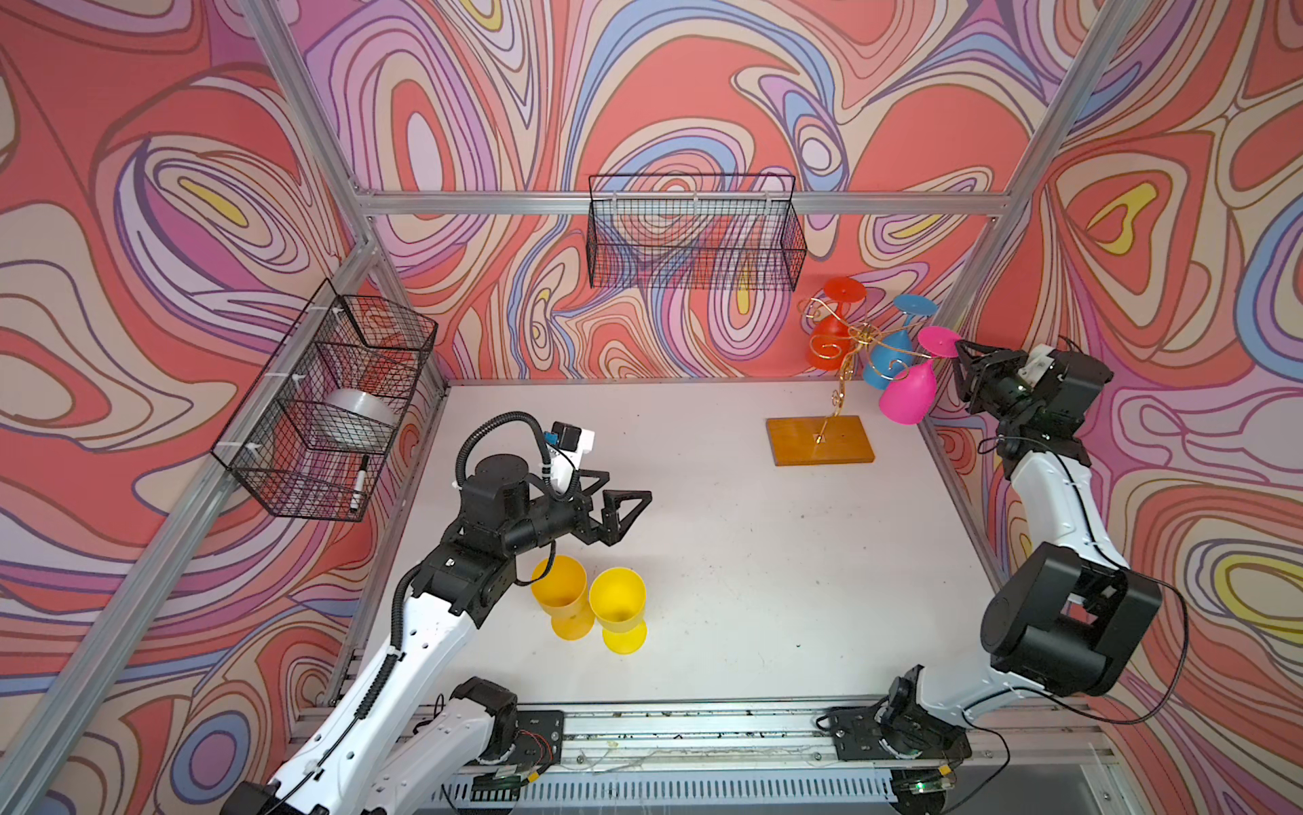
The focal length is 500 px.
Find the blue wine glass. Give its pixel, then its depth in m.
(887, 352), 0.955 m
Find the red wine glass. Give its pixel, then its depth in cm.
(831, 338), 96.5 cm
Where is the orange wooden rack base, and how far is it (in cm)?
(824, 439), 110.6 cm
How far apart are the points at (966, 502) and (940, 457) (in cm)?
12.0
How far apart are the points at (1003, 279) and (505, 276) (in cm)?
101.1
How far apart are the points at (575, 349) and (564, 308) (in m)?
0.118
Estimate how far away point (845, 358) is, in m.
0.954
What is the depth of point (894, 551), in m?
0.956
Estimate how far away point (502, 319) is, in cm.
113.9
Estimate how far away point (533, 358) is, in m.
1.224
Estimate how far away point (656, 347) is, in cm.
121.3
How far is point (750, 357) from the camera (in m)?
1.239
